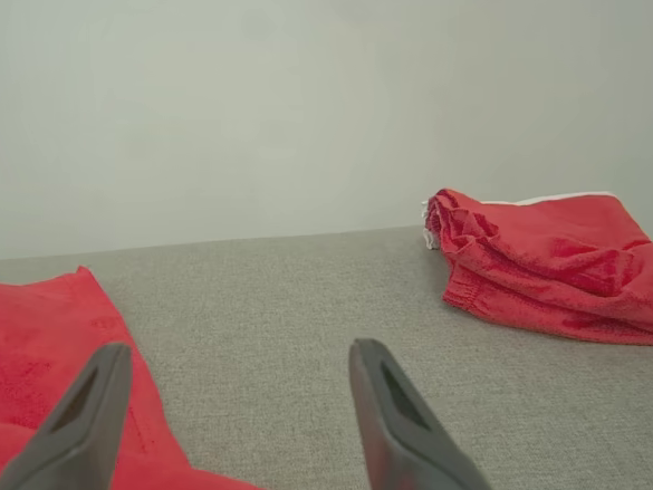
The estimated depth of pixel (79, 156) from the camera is 605 millimetres.
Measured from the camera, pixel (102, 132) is 601 millimetres away.
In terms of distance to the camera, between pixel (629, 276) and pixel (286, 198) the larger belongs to pixel (286, 198).
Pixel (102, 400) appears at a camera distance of 86 millimetres.
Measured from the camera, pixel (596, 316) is 330 millimetres away.
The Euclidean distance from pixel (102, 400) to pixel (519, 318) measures 290 millimetres.
